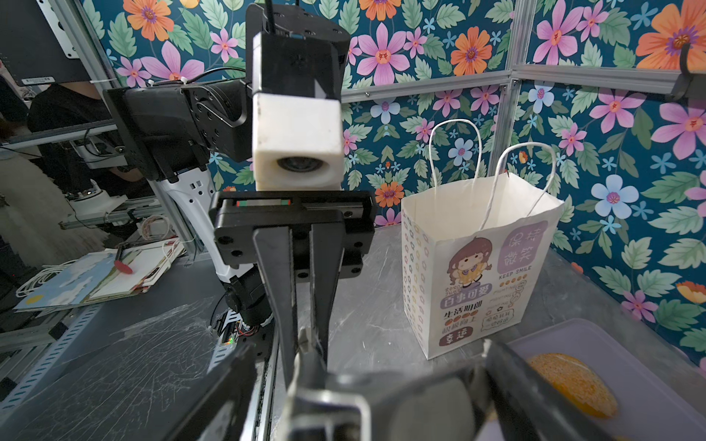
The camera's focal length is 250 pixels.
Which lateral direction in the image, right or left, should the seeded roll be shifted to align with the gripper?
left
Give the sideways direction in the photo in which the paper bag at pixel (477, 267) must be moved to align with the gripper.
left
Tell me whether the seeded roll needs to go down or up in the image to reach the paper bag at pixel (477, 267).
up
